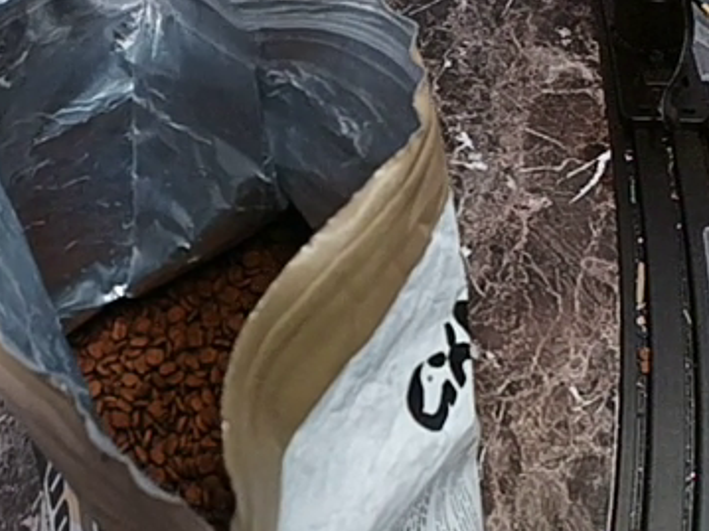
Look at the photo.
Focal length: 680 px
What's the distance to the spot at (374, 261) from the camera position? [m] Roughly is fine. 0.11m
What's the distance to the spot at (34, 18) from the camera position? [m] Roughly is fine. 0.16m
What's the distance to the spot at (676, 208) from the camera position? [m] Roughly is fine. 0.44m
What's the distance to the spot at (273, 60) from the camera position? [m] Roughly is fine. 0.20m
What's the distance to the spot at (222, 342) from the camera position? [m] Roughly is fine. 0.26m
